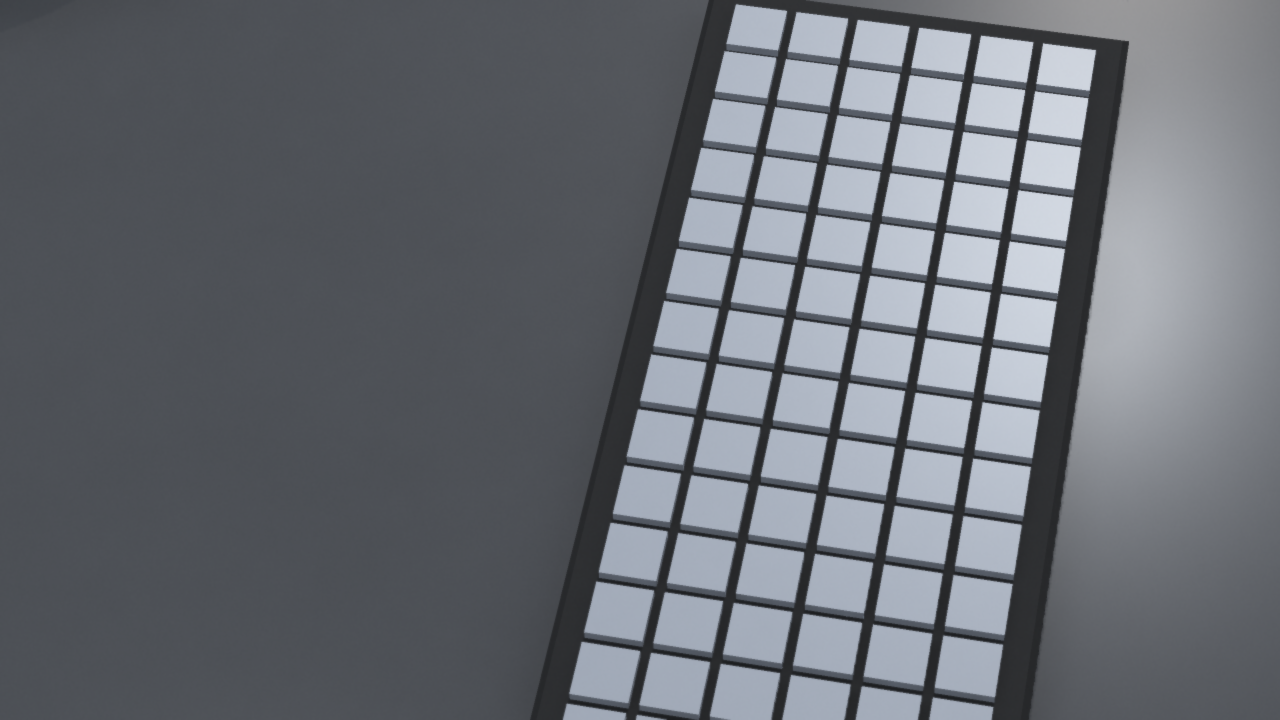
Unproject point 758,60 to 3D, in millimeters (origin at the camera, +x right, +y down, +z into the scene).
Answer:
(36, -91, 950)

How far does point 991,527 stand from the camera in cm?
85.4

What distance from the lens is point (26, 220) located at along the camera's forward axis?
0.948m

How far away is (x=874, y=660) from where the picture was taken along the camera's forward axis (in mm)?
832

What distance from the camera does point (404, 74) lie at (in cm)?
97.5

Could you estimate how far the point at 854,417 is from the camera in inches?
34.48

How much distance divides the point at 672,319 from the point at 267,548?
5.22 inches

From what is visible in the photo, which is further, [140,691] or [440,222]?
[440,222]

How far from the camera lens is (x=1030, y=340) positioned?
88.8 centimetres

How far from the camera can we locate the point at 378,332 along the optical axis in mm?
920

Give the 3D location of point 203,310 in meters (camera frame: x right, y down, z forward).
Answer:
(-0.130, -0.015, 0.927)

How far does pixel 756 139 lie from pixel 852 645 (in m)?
0.174

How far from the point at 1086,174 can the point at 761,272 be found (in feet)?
0.339

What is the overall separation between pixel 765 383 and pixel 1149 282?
0.404 feet

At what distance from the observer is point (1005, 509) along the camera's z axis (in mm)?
857

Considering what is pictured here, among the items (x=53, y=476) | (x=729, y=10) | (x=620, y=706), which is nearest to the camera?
(x=620, y=706)

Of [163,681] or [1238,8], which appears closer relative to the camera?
[163,681]
